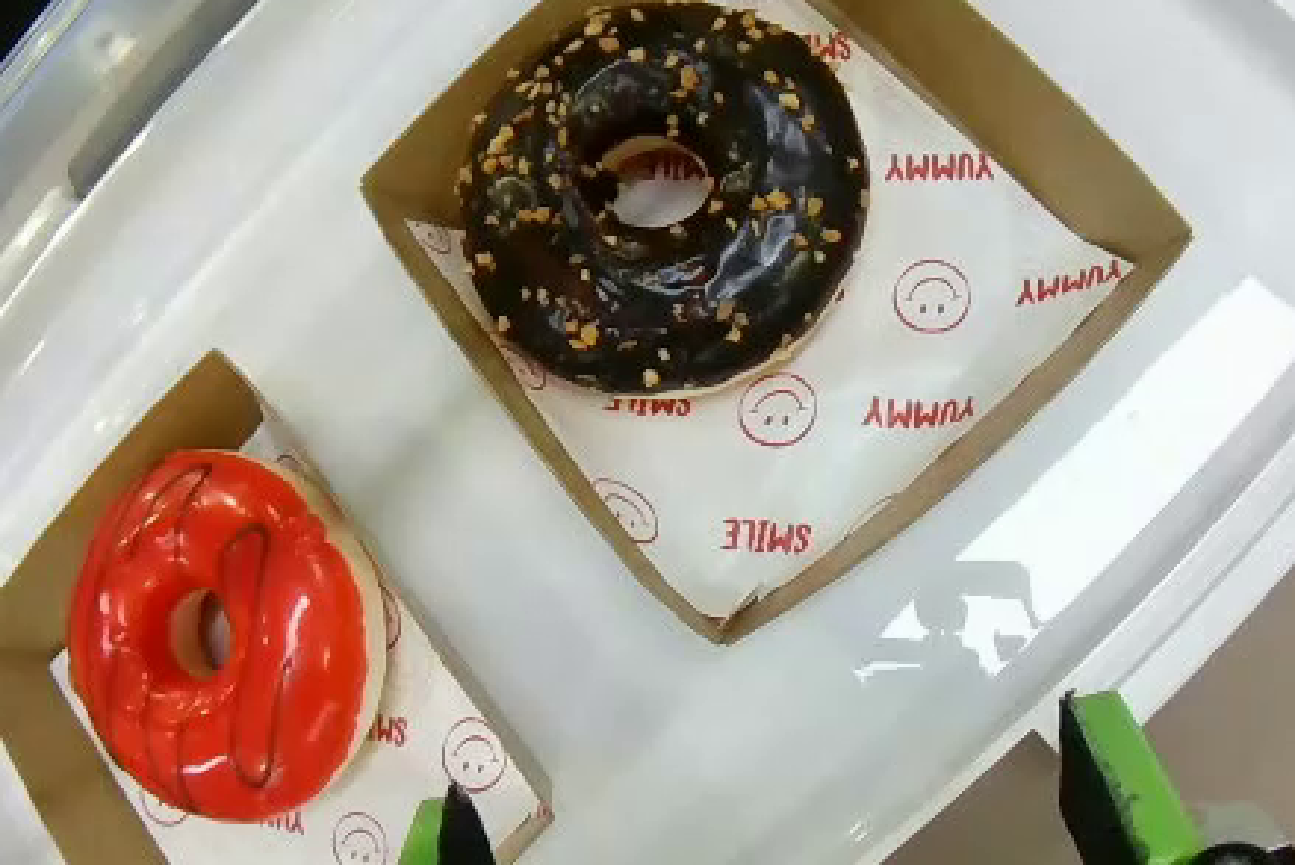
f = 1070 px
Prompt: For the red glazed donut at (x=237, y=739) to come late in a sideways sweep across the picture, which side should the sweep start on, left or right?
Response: right

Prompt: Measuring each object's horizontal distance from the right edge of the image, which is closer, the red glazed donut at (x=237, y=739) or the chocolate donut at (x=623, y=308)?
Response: the chocolate donut

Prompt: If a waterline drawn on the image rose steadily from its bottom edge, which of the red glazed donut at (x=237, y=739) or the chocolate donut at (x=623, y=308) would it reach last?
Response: the chocolate donut

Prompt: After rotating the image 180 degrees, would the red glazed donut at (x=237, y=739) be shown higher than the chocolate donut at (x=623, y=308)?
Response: yes

